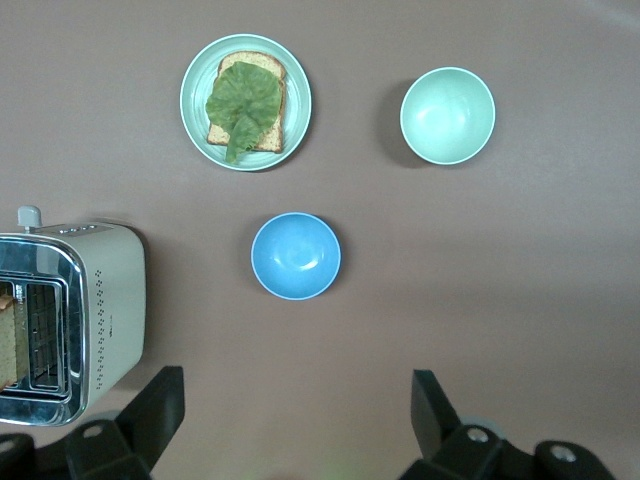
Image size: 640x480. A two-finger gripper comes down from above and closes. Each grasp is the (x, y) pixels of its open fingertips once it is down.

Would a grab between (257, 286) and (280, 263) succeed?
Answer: Yes

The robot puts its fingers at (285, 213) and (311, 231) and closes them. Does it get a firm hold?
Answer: No

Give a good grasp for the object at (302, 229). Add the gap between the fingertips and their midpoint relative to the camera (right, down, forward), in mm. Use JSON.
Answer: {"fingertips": [[297, 306], [299, 260]], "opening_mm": 77, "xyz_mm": [-39, 64, 621]}

